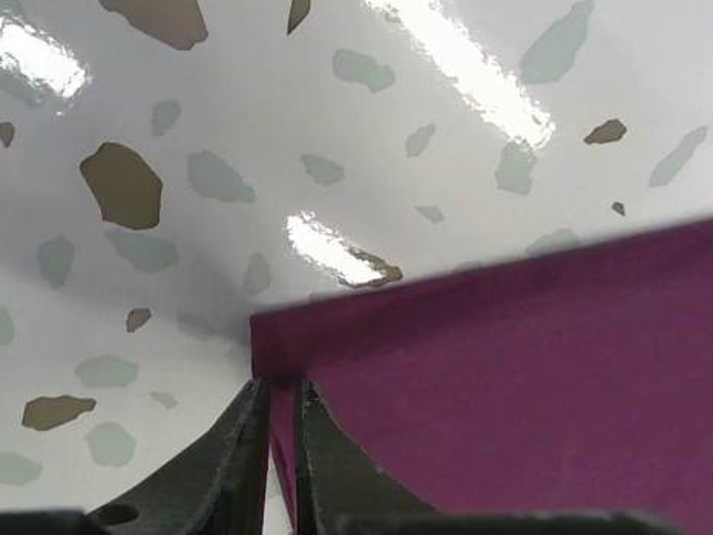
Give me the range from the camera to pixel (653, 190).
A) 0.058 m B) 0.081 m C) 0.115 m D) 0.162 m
D
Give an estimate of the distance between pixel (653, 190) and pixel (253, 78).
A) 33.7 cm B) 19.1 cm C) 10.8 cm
C
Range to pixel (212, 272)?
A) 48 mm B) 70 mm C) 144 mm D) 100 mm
C
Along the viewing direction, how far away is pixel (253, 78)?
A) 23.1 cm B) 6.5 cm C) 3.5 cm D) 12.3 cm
D
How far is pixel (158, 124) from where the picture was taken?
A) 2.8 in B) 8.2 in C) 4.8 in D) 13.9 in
C
